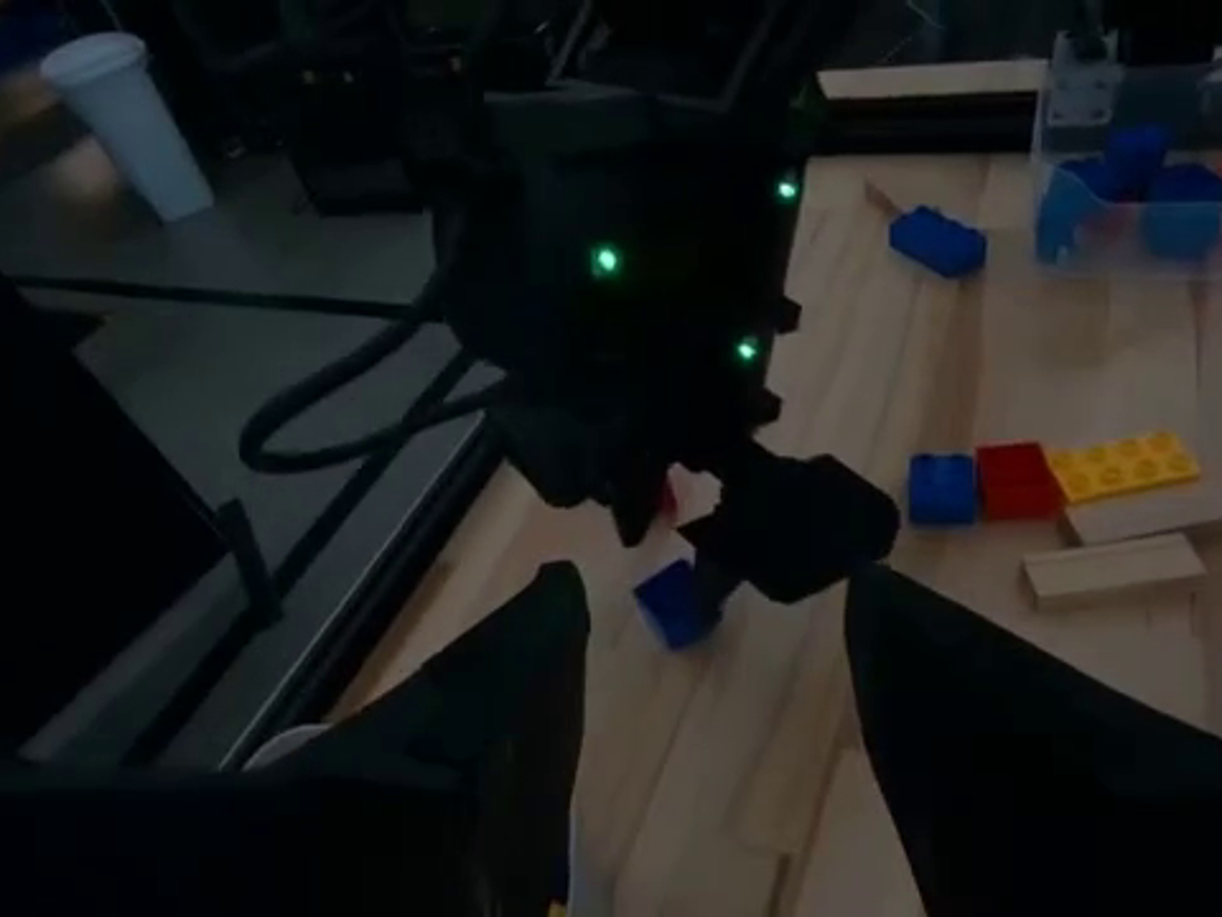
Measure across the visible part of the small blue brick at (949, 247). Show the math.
Actual span ≈ 6.9 cm
Edge pixels: (898, 222), (982, 264)
Span in pixels = √((982 − 898)² + (264 − 222)²) = 94 px
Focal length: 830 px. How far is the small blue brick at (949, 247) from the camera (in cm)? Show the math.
Distance = focal length × actual span / span in pixels = 830 × 6.9 / 94 = 60.9 cm
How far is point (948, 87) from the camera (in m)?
0.770
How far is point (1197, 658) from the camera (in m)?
0.348
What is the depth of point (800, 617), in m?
0.404
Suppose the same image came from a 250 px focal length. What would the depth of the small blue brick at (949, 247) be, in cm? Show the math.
Distance = focal length × actual span / span in pixels = 250 × 6.9 / 94 = 18.4 cm
